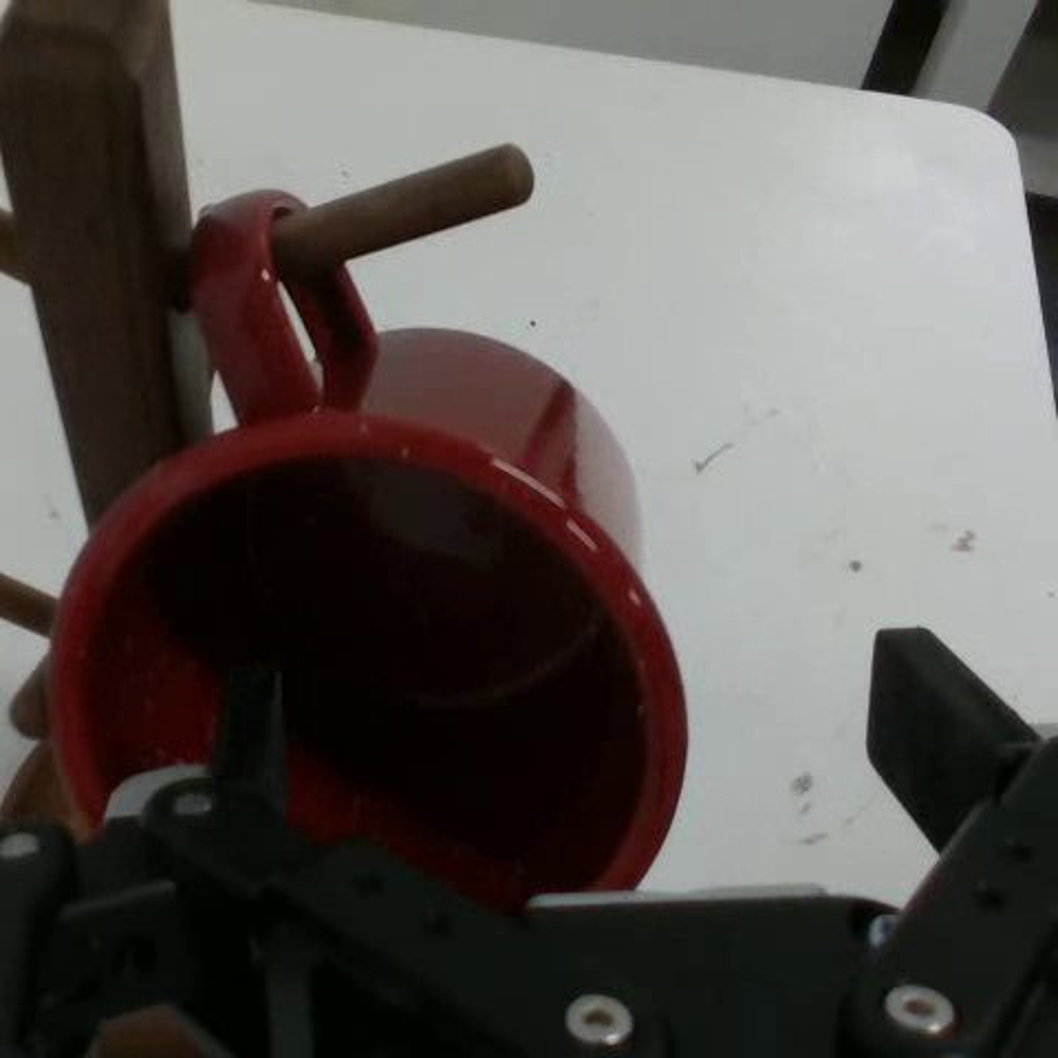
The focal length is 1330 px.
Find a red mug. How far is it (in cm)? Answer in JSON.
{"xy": [408, 530], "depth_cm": 27.4}
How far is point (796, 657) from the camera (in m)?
0.488
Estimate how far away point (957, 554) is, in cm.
51.7
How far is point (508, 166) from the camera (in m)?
0.194
